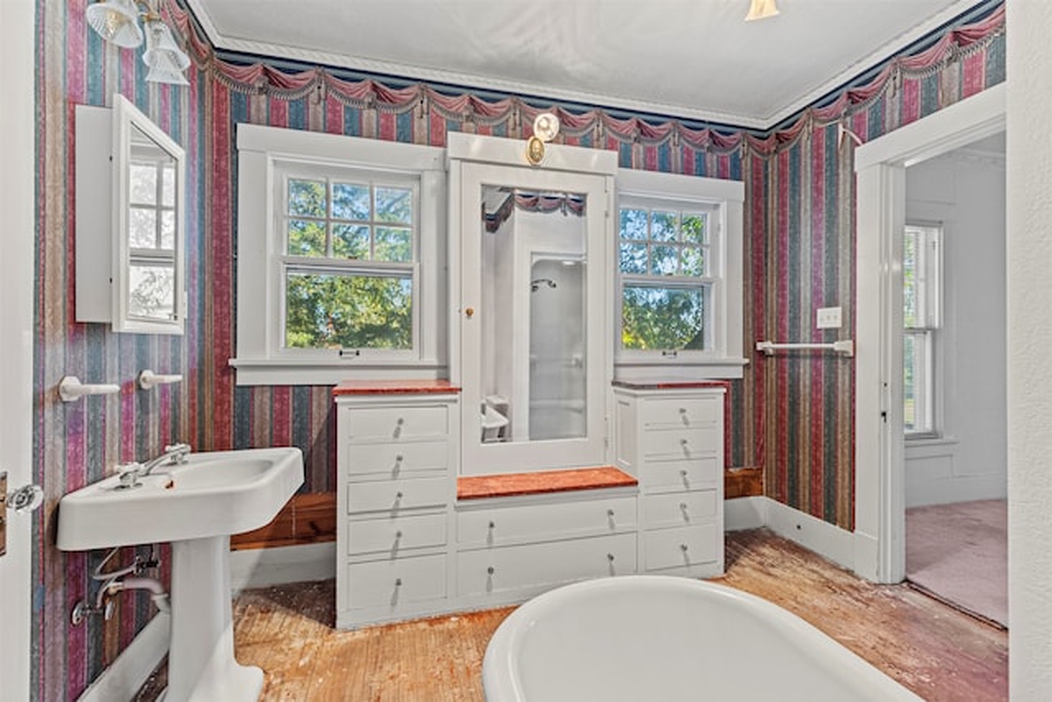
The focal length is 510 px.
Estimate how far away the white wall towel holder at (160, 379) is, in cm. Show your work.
Edges: (137, 384), (182, 374)
Physical size: about 16.6 cm
Size in the image = sqrt((182 - 137)^2 + (384 - 374)^2) = 46 px
Depth = focal length * physical size / size in the image = 510 * 16.6 / 46 = 184.0 cm
